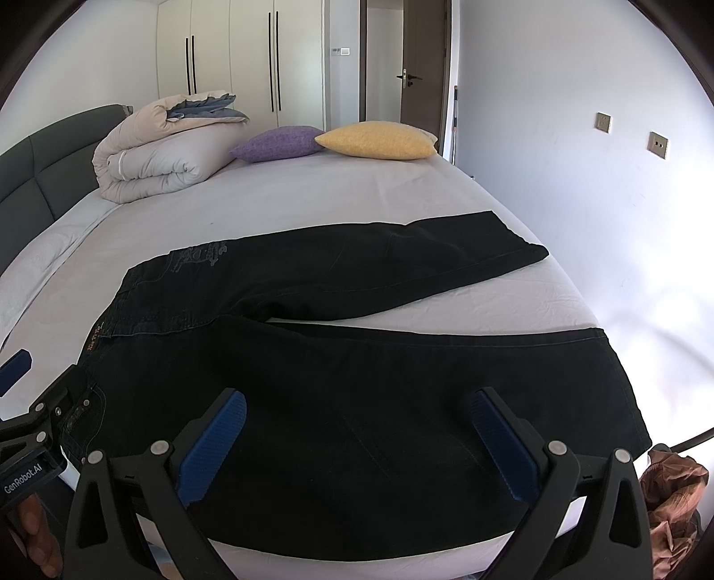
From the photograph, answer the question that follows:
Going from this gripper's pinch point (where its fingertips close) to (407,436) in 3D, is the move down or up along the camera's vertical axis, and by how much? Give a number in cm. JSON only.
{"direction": "down", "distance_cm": 7.0}

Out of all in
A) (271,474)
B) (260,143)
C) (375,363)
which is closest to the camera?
(271,474)

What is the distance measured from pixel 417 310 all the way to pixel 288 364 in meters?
0.160

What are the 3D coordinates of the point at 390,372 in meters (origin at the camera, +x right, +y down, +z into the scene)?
(0.031, 0.062, 0.251)

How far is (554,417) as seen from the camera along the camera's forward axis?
0.198 metres

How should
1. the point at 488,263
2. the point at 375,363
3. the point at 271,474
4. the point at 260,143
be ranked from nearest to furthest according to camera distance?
the point at 271,474
the point at 375,363
the point at 488,263
the point at 260,143

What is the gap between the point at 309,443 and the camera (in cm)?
20.4

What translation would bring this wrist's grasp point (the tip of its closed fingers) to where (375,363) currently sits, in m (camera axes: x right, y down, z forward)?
(0.017, 0.018, 0.129)

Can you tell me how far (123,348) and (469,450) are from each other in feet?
1.334

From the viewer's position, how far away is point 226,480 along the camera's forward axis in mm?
174

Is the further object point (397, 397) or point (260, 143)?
point (260, 143)

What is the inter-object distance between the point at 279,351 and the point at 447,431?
0.174 meters

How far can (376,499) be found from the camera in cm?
16.8

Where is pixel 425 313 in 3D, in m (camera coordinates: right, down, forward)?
(0.081, 0.009, 0.316)

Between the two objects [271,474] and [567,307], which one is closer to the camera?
[271,474]

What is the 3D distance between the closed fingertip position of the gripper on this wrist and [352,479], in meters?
0.109

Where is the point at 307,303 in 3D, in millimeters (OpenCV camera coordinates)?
(-57, -4, 315)

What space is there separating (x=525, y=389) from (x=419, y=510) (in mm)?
155

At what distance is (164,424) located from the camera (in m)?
0.204

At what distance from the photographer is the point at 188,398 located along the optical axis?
22.7 centimetres

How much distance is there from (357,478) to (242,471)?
9.4 cm

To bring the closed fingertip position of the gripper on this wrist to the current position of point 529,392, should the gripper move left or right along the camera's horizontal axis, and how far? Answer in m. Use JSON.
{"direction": "right", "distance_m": 0.169}

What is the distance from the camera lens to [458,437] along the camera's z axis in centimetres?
20.1

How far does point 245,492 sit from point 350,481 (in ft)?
0.280

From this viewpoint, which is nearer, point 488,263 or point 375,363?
point 375,363

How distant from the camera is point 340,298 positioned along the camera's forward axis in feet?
1.066

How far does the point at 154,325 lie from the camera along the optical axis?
0.288 meters
